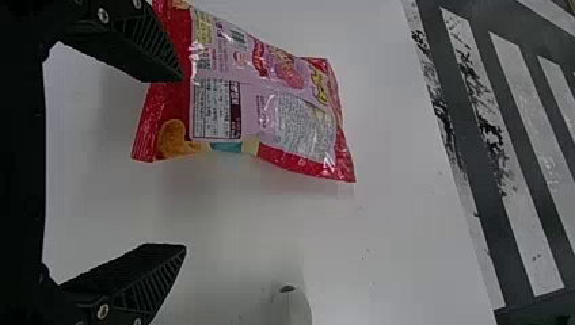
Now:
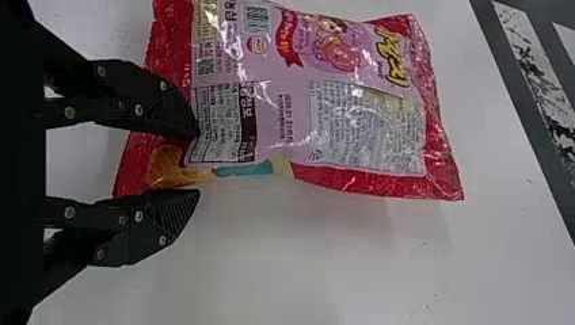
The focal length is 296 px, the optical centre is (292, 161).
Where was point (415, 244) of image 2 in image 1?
[356, 216]
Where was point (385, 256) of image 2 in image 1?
[335, 224]
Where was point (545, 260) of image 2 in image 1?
[444, 228]
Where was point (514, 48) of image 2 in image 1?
[457, 52]
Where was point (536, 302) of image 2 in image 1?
[434, 256]
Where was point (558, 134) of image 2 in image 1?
[486, 131]
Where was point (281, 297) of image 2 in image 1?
[264, 250]
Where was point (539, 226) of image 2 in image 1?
[442, 205]
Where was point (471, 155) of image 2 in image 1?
[400, 153]
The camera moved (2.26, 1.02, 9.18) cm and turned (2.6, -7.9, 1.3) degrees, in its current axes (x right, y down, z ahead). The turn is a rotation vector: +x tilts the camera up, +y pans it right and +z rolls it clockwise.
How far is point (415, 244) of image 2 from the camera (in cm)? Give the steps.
In image 1: (356, 216)
Lens distortion: small
Corrected for the turn = (356, 216) rotated by (-2.6, 7.9, -1.3) degrees = (403, 231)
Shift in y = 231 − 244 = -13 px
Pixels from centre = 231 − 161 = 70 px
Depth = (focal length × move down − pixels from centre × move ahead) / shift = (296 × 1.02 − 70 × 9.18) / (-13) = (301.92 − 642.6) / (-13) = -340.68 / (-13) = 26.2 cm
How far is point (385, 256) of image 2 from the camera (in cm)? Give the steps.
In image 1: (335, 224)
Lens distortion: small
Corrected for the turn = (335, 224) rotated by (-2.6, 7.9, -1.3) degrees = (380, 239)
Shift in y = 239 − 256 = -17 px
Pixels from centre = 239 − 161 = 78 px
Depth = (focal length × move down − pixels from centre × move ahead) / shift = (296 × 1.02 − 78 × 9.18) / (-17) = (301.92 − 716.04) / (-17) = -414.12 / (-17) = 24.4 cm
